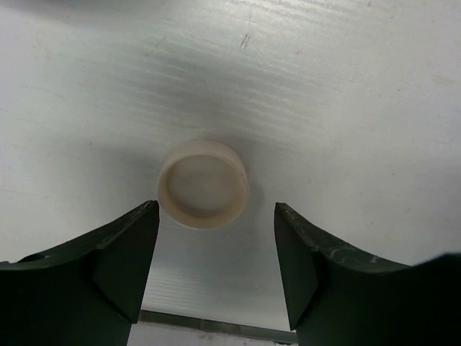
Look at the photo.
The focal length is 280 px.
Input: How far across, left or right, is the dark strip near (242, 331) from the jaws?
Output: The side-to-side move that centers the gripper on the dark strip near (242, 331) is 20 mm right.
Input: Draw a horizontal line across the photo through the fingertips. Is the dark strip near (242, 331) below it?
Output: Yes.
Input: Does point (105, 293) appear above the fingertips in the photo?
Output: No.
